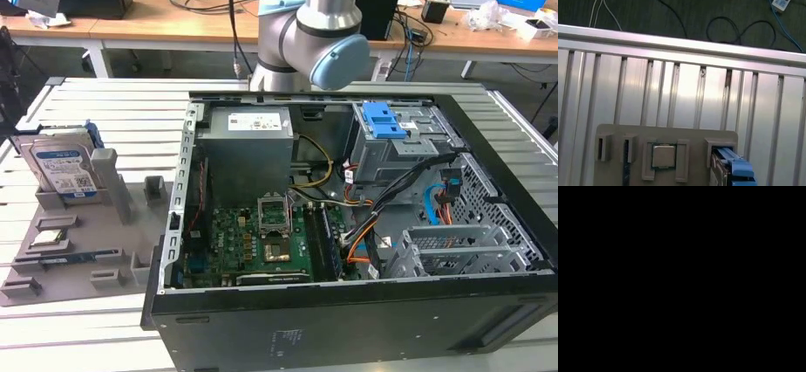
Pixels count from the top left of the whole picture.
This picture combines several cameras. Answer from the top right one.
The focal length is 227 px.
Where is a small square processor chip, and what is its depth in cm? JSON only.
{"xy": [664, 155], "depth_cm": 32.0}
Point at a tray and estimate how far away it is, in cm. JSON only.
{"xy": [684, 137], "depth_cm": 33.0}
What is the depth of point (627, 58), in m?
0.341
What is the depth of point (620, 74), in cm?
34.4
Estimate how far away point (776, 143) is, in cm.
34.5
